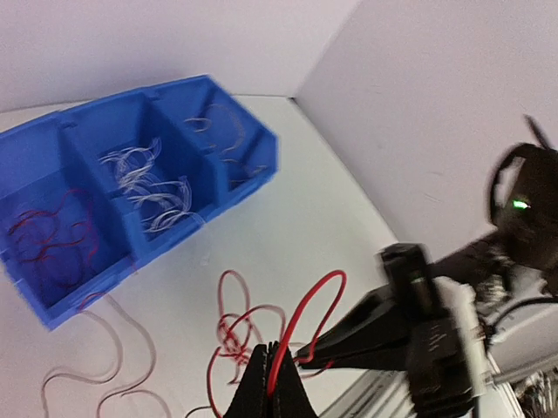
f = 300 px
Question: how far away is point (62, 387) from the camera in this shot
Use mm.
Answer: 243 millimetres

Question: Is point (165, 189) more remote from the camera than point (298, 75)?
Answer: no

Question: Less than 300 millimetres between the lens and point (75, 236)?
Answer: no

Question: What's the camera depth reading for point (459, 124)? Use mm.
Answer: 572 millimetres

